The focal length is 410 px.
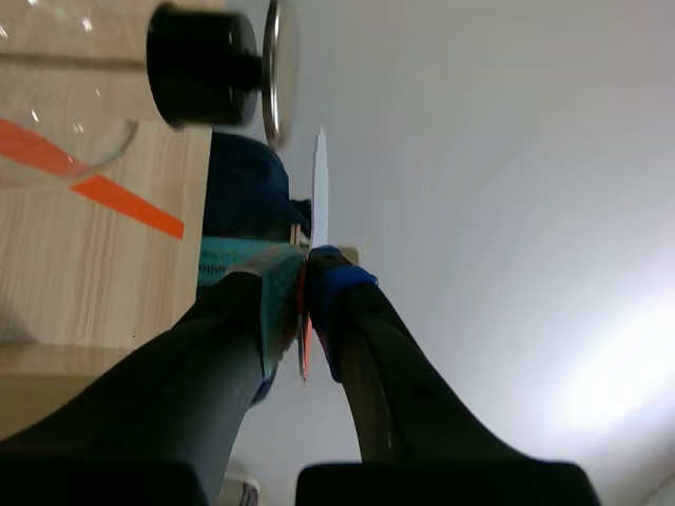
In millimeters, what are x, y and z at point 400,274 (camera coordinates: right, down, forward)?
(149, 65, 1103)

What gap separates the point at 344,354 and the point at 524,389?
4.908 ft

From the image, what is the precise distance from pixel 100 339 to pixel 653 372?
5.202 feet

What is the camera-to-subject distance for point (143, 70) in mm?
120

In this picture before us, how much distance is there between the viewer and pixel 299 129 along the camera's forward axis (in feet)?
2.845

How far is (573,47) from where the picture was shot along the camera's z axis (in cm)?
76.5

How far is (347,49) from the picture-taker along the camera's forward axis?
0.769 m

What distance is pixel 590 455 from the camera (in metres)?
1.640

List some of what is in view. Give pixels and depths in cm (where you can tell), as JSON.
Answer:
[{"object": "cap", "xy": [276, 66], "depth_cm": 11.4}, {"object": "paddle", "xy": [320, 191]}]

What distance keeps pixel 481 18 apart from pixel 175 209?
0.647 meters

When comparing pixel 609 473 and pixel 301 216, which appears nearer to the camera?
pixel 301 216

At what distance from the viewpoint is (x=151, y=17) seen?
0.382ft

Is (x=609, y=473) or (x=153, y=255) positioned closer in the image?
(x=153, y=255)

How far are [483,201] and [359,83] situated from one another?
0.396 m

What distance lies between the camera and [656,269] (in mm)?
1064

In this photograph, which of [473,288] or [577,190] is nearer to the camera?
[577,190]

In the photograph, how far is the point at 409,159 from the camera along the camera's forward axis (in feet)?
2.961

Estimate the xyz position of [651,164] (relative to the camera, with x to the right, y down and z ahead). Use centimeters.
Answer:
(67.7, -18.8, 89.8)
